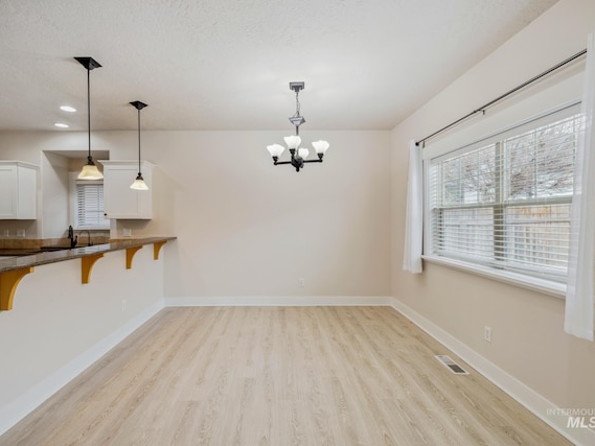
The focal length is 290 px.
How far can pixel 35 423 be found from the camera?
1.85 metres

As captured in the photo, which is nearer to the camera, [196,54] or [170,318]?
[196,54]

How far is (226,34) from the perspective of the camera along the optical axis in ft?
7.17

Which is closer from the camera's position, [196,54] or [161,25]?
[161,25]

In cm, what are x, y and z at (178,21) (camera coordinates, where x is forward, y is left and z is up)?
(203, 84, 142)

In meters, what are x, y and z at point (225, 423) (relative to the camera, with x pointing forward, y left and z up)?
(1.89, 0.48, -1.31)

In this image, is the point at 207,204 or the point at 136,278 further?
the point at 207,204

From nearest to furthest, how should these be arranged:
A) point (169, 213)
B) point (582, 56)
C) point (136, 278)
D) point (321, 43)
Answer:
point (582, 56), point (321, 43), point (136, 278), point (169, 213)

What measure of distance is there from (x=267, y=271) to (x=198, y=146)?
2211 millimetres

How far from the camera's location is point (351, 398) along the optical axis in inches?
86.2

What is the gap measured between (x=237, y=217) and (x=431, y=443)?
354 cm

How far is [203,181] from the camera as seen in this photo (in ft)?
14.8

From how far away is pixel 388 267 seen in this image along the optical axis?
4.64 meters

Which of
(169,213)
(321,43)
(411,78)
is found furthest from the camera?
(169,213)

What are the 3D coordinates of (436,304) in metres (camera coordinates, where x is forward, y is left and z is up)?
(3.36, -1.56, -0.92)

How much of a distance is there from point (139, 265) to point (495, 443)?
3.85 m

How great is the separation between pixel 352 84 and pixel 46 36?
260 cm

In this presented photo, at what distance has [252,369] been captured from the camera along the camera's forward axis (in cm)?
259

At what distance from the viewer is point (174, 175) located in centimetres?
447

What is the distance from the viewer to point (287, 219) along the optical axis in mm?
4559

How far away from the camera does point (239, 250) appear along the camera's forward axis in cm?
453

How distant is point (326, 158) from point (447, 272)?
2.38 m

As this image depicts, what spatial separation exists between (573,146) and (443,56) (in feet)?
4.13
